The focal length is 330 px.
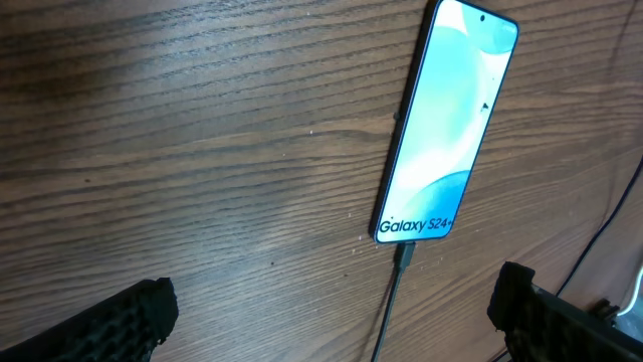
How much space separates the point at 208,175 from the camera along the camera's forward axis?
0.529 ft

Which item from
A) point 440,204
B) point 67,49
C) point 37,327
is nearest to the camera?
point 67,49

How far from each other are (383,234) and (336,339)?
0.098 meters

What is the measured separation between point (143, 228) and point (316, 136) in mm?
99

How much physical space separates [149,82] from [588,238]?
1.669ft

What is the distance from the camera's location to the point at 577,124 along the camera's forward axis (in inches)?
11.74

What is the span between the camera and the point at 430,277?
0.927 feet

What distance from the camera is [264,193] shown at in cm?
17.9

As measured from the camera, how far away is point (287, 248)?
201 mm

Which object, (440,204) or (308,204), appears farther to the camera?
(440,204)

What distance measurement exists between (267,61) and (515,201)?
0.263 m

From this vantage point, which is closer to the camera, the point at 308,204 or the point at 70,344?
the point at 70,344

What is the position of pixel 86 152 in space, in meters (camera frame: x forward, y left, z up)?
(0.134, 0.098, 0.012)

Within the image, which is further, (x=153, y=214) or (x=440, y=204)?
(x=440, y=204)

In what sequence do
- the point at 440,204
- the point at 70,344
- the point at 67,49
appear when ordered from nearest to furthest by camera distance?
the point at 70,344 < the point at 67,49 < the point at 440,204

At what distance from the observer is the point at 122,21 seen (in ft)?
0.405

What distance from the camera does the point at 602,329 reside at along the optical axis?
0.199 ft

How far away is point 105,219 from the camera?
5.80 inches

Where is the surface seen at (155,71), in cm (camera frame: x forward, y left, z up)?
(13.5, 7.0, 4.6)

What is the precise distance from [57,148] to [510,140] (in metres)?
0.291

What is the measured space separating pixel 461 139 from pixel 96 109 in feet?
0.678

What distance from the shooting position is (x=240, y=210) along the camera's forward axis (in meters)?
0.176

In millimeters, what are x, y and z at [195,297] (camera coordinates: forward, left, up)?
(184, 72, -65)
